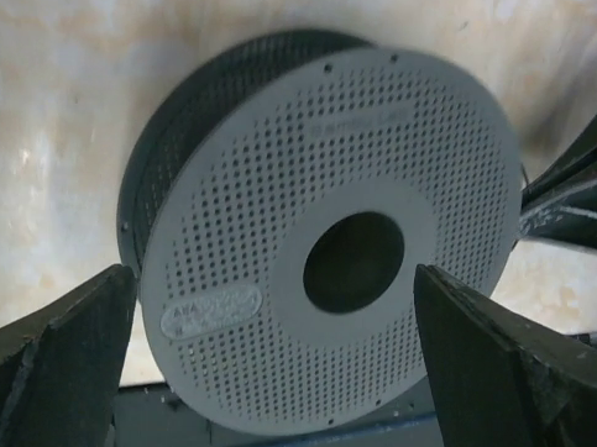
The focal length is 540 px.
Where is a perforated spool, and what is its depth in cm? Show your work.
Pixel: (372, 132)
Edge pixels: (194, 406), (461, 70)
Size in pixels = sqrt((461 - 194)**2 + (406 - 70)**2) = 429 px
True size ~ 19.1 cm
Depth = focal length * true size / size in pixels = 540 * 19.1 / 429 = 24.0 cm
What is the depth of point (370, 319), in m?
0.27
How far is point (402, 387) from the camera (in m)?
0.29
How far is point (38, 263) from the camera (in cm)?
25.9
